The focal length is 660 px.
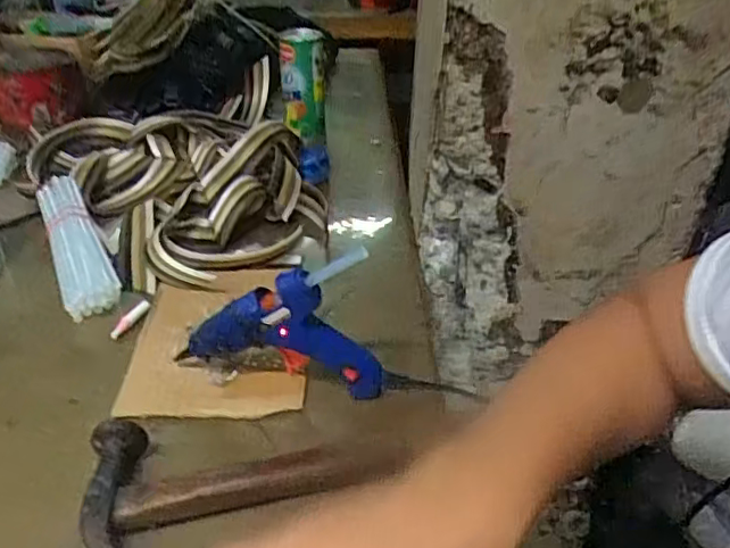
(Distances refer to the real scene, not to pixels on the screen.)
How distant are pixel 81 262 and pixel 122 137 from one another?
0.253 meters

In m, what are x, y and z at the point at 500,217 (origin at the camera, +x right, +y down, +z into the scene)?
(0.105, -0.044, 0.511)

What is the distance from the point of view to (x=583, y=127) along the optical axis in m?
0.468

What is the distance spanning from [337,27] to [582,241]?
0.862 meters

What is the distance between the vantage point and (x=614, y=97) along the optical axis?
0.455 m

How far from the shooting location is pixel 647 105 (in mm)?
457

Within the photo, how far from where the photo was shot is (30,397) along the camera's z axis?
18.10 inches

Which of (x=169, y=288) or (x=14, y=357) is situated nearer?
(x=14, y=357)

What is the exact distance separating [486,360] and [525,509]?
1.070 ft

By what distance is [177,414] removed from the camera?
448 millimetres

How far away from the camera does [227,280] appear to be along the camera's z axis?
1.850 ft

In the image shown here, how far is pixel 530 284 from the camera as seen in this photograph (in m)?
0.541

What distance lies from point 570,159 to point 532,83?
6.7cm

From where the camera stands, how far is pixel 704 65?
1.448 feet

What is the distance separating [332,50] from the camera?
1134 millimetres

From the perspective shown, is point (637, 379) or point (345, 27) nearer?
point (637, 379)

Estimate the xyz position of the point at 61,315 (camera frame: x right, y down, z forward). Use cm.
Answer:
(-24.3, 3.3, 52.9)

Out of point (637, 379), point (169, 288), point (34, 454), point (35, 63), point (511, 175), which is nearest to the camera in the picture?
point (637, 379)

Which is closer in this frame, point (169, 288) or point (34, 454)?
point (34, 454)

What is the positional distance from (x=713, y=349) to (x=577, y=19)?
22.7cm

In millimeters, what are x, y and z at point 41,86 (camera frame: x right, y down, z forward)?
(-404, -233, 824)

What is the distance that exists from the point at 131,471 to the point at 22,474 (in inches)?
3.02

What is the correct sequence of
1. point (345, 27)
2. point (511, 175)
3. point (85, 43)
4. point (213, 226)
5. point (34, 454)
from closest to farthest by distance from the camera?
point (34, 454), point (511, 175), point (213, 226), point (85, 43), point (345, 27)
